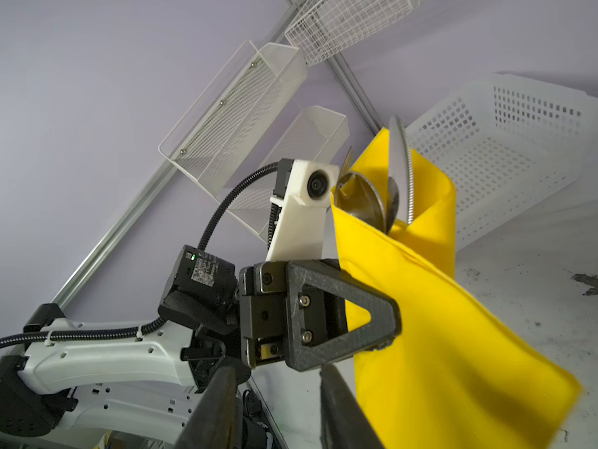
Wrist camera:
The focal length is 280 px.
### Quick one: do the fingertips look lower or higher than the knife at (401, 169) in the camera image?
In the camera image, the fingertips appear lower than the knife at (401, 169).

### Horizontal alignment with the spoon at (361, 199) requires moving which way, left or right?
The answer is right.

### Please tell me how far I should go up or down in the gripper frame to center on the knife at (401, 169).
Shift 4.3 centimeters up.

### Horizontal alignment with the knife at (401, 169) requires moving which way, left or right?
The answer is right.

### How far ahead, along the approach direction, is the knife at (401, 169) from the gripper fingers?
That'd be 8.1 centimeters.

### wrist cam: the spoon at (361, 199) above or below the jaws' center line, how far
2.3 centimeters up in the wrist view.

